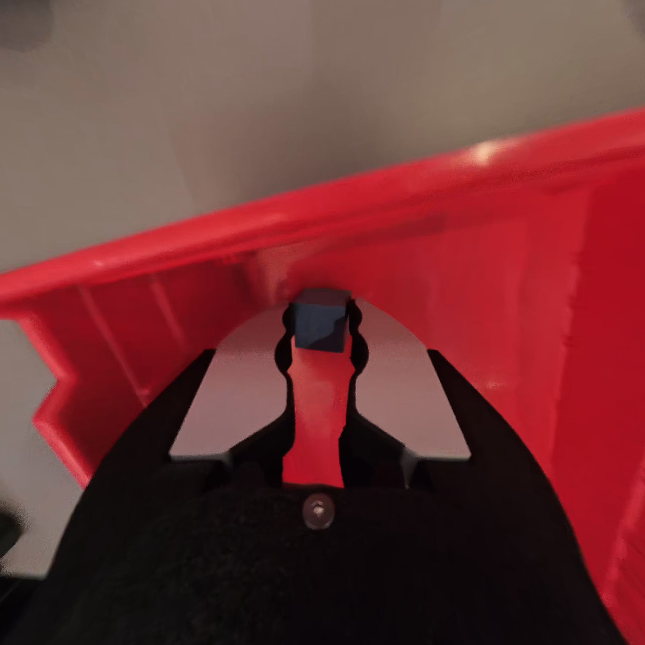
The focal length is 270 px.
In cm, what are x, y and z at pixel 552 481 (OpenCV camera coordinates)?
(16.1, 11.1, 18.9)

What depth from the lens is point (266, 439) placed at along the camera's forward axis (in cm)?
6.8

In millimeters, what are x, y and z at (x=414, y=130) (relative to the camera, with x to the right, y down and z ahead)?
(43, -89, 125)

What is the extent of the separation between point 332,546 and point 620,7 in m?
0.203

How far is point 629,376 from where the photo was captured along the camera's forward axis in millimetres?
125

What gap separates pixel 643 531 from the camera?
132 millimetres

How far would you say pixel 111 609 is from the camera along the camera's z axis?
39mm

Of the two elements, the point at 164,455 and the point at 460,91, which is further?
the point at 460,91

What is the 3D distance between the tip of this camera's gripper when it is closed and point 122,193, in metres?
0.124

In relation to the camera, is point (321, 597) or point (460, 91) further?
point (460, 91)

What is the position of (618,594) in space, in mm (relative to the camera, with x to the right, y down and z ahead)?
(167, 153, 153)

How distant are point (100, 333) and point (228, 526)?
0.214 feet

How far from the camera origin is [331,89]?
0.400 ft

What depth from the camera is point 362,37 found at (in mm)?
114

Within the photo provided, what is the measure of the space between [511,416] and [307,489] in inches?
7.21

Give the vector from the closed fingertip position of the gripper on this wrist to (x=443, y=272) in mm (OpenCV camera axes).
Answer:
(67, -18, 3)

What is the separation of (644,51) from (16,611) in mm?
1079

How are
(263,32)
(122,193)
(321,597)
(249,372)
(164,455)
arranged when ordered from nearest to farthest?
(321,597) → (164,455) → (249,372) → (263,32) → (122,193)

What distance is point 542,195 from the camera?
0.127 m

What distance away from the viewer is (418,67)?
0.116 meters

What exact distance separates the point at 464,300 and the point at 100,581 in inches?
6.55

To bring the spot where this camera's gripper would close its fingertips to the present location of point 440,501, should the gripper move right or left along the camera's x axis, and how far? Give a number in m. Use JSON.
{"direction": "right", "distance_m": 0.023}

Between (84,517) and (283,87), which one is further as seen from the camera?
(283,87)

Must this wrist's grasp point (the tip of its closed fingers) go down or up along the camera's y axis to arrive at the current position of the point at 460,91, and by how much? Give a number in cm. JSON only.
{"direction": "up", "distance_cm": 9.1}

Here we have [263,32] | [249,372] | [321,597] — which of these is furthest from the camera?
[263,32]

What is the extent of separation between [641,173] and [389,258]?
99 mm

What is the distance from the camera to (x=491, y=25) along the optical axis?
109 millimetres
